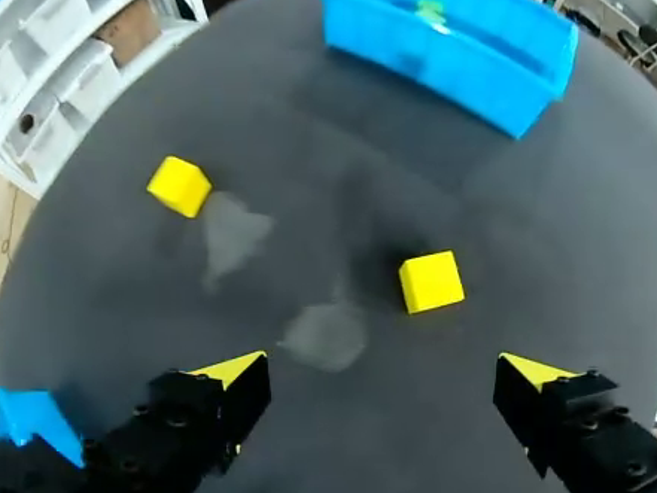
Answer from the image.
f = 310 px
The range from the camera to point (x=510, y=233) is 21.0 cm.
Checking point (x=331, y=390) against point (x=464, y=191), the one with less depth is point (x=331, y=390).
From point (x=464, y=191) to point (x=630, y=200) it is 21.1 cm.
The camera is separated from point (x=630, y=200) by 21.2 cm.
